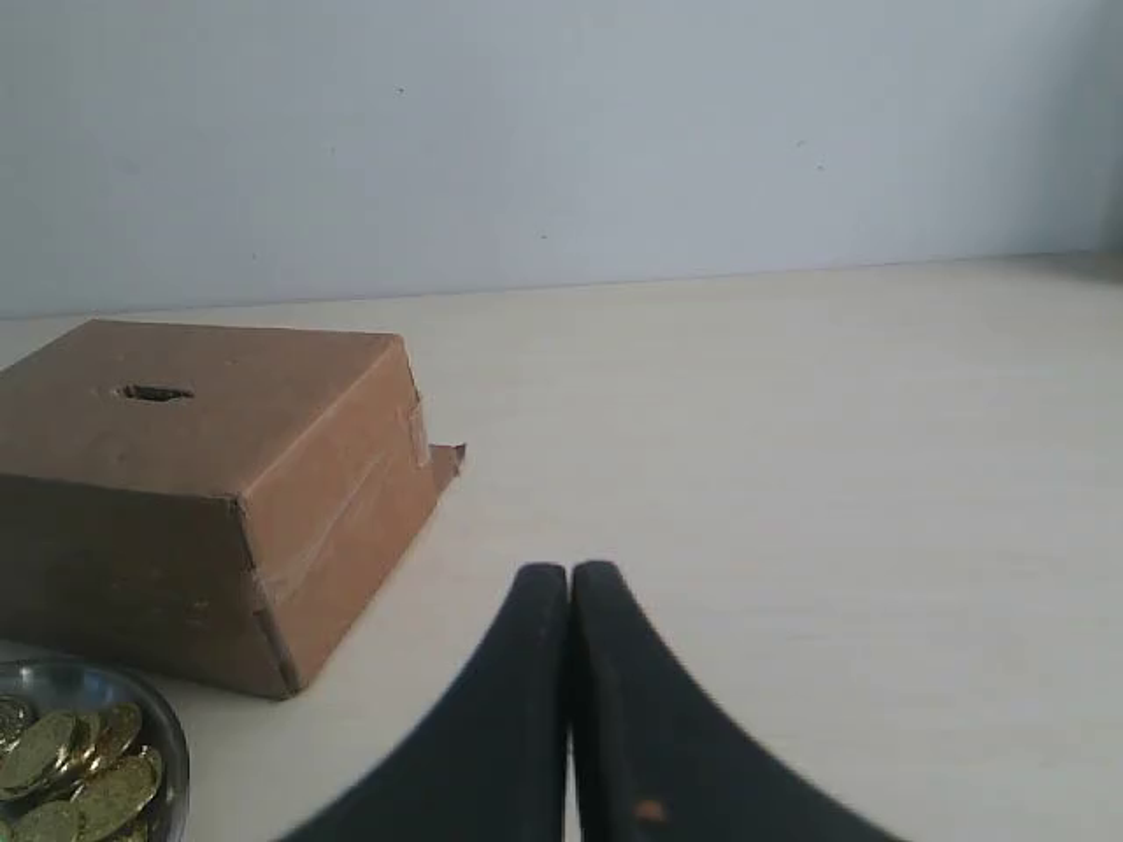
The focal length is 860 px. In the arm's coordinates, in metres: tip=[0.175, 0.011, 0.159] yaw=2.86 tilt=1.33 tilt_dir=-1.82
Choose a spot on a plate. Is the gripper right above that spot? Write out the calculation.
Plate: at (155, 718)
Where the gripper would land: below the picture
Error right in the picture ≈ -0.177 m
Error up in the picture ≈ 0.128 m
Picture right, in the arm's axes = (cos(yaw), sin(yaw)) = (cos(2.86), sin(2.86)) = (-0.961, 0.278)
Picture up, in the arm's axes = (-sin(yaw), cos(yaw)) = (-0.278, -0.961)
Move = error right × picture right + error up × picture up = -0.177 × (-0.961, 0.278) + 0.128 × (-0.278, -0.961) = (0.135, -0.172) m
Target = tip + move = (0.175, 0.011) + (0.135, -0.172) = (0.310, -0.161) m
Length of the move = √(0.135² + (-0.172)²) = 0.219 m
Lined up (within 0.02 m)? 0.219 ≥ 0.02, so no
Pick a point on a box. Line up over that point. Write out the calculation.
Box: at (211, 507)
Where the gripper would land: below the picture
Error right in the picture ≈ -0.136 m
Error up in the picture ≈ 0.154 m
Picture right, in the arm's axes = (cos(yaw), sin(yaw)) = (cos(2.86), sin(2.86)) = (-0.961, 0.278)
Picture up, in the arm's axes = (-sin(yaw), cos(yaw)) = (-0.278, -0.961)
Move = error right × picture right + error up × picture up = -0.136 × (-0.961, 0.278) + 0.154 × (-0.278, -0.961) = (0.088, -0.186) m
Target = tip + move = (0.175, 0.011) + (0.088, -0.186) = (0.263, -0.175) m
Length of the move = √(0.088² + (-0.186)²) = 0.206 m
Lined up to begin with (within 0.02 m)? 0.206 ≥ 0.02, so no
